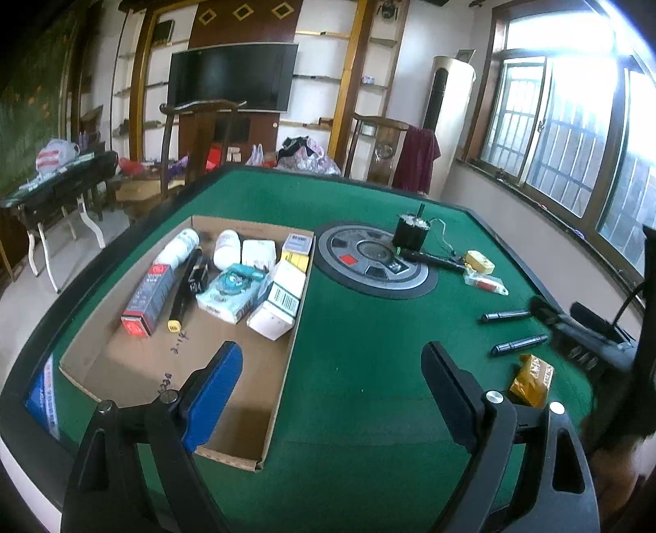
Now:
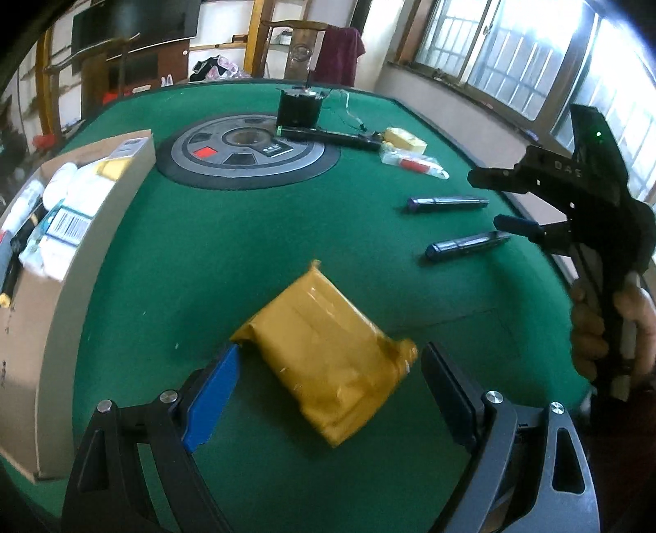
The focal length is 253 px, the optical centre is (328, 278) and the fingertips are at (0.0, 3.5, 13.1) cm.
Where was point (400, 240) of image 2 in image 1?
[477, 342]
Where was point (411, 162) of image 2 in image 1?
[484, 283]
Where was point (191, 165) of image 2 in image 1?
[341, 268]
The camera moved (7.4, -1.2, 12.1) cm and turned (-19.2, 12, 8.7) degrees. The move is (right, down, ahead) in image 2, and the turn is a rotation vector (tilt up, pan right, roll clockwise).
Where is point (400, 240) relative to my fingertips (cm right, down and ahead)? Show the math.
Same point in image 1: (477, 342)
Lens distortion: too large to triangulate
Estimated depth ≈ 20.6 cm
Right of the camera ≈ 6.1 cm
Down from the camera ≈ -3.3 cm
Offset = (right, down, depth) − fingertips = (6.1, -3.3, 20.6) − (0.0, 3.5, 13.1) = (6.1, -6.8, 7.5) cm
If I closed now, would that point be between the fingertips? no
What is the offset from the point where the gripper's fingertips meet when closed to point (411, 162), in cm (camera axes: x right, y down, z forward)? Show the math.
Same point in image 1: (484, 283)
Lens distortion: too large to triangulate
Estimated depth ≈ 28.8 cm
Right of the camera ≈ 10.7 cm
Down from the camera ≈ -15.0 cm
Offset = (right, down, depth) − fingertips = (10.7, -15.0, 28.8) − (0.0, 3.5, 13.1) = (10.7, -18.5, 15.7) cm
If I closed now, would that point be between the fingertips? no
